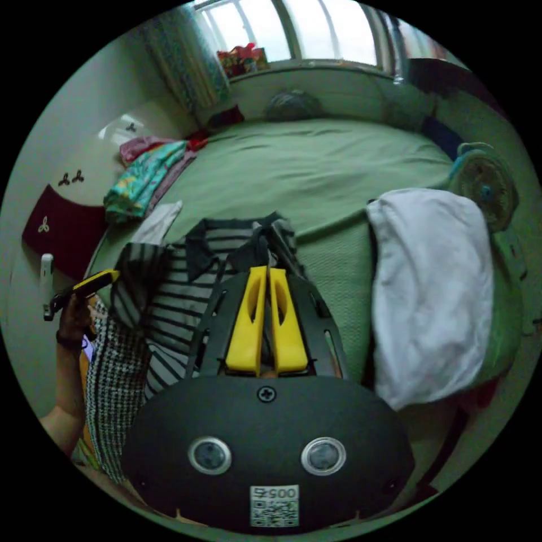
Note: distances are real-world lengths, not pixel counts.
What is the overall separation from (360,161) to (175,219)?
69.5cm

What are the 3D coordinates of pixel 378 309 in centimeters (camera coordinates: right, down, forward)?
(13.1, 4.3, 16.5)

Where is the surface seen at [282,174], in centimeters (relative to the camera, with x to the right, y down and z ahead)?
(3.5, -32.3, 45.5)

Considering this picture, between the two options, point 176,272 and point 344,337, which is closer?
point 344,337

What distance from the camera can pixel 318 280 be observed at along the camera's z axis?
0.298 meters

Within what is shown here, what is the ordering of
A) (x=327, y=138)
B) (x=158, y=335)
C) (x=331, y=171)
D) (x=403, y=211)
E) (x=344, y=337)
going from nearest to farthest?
(x=403, y=211) → (x=344, y=337) → (x=158, y=335) → (x=331, y=171) → (x=327, y=138)

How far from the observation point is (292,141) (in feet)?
1.935

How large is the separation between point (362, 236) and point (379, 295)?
181mm

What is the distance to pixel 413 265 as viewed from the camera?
0.143 m

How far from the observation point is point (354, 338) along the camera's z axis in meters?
0.237

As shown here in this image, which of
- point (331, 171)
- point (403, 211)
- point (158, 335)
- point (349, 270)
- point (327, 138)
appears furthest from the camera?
point (327, 138)

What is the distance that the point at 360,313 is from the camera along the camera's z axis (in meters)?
0.252

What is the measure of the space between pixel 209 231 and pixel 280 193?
0.226 meters

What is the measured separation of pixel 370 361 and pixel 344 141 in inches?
32.78

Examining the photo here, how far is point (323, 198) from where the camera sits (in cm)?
38.2

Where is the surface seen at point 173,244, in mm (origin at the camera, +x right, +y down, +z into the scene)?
(-277, -83, 391)

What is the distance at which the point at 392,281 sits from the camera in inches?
6.50

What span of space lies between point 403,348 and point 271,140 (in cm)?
92.1

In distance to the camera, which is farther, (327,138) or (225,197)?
(327,138)

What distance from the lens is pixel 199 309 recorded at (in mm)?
328

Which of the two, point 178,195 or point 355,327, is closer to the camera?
point 355,327

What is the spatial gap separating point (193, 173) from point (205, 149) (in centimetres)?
33.7

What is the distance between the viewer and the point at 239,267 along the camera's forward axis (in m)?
0.330
